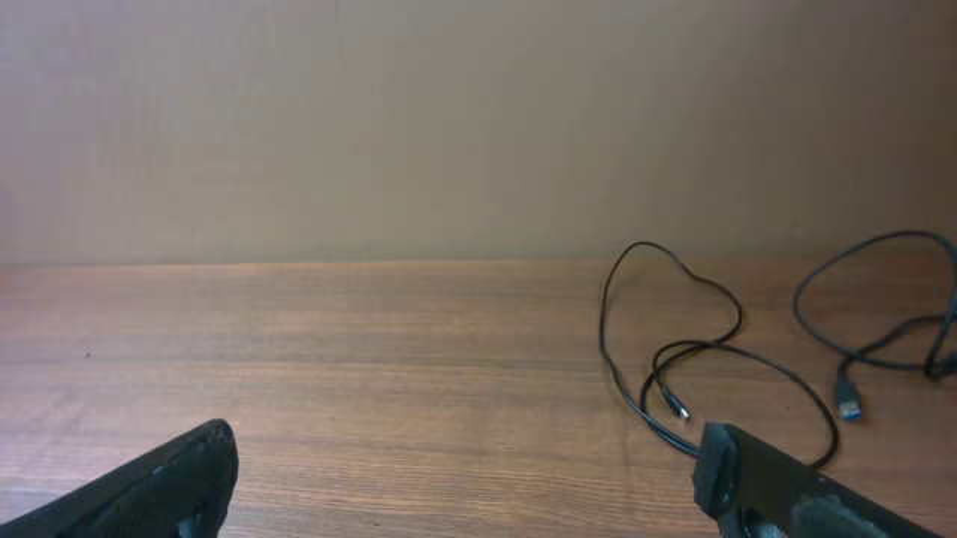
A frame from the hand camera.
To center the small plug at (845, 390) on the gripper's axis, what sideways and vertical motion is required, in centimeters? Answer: 28.1 centimeters to the right, 16.5 centimeters down
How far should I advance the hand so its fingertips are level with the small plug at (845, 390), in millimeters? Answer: 223 millimeters
